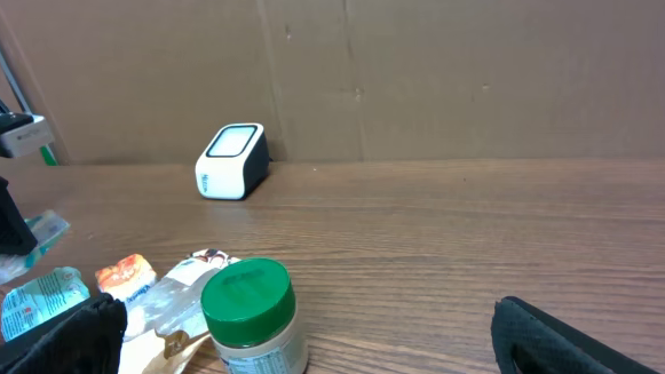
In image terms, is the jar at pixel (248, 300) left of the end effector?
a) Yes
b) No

a

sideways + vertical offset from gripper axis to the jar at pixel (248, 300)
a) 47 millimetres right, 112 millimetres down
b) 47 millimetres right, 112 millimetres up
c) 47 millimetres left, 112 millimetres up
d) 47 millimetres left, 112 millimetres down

d

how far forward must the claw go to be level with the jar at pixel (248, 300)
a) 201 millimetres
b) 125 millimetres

b

